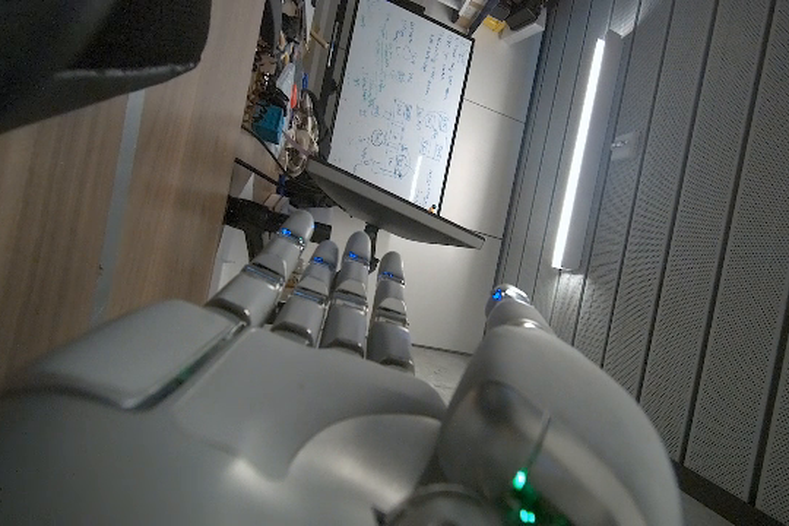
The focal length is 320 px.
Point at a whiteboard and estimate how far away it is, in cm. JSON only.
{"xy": [408, 60], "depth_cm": 205.8}
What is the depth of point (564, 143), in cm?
212.8
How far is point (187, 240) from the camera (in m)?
0.367
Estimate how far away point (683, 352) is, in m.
1.261
